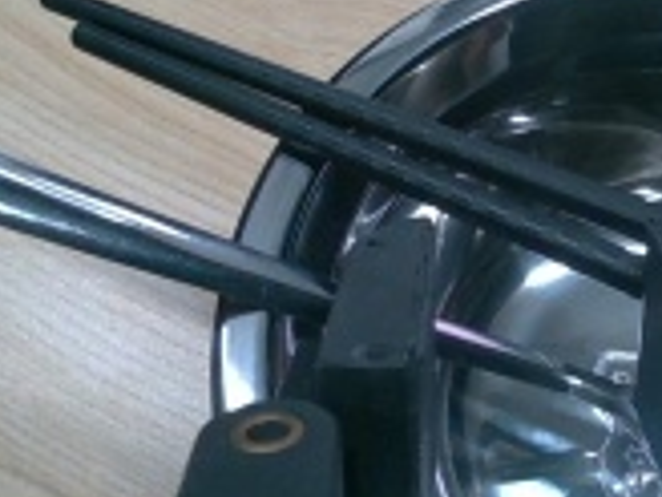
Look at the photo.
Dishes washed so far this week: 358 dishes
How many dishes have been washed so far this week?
So far this week, 358 dishes have been washed.
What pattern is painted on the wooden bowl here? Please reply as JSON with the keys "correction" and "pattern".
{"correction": "The bowl is shiny metal, not wood", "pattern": null}
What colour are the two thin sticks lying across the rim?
Black
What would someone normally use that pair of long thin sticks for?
Picking up food
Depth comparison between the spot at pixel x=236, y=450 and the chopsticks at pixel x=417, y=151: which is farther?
the chopsticks at pixel x=417, y=151
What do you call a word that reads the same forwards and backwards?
A word that reads the same in both directions is called a palindrome.
